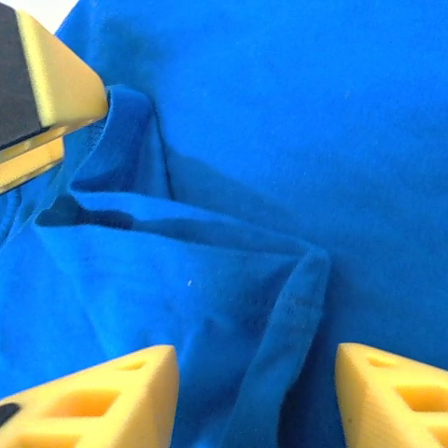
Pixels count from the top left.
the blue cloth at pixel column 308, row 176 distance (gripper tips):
54 mm
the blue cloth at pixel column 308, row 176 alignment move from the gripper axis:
16 mm to the right, 37 mm up
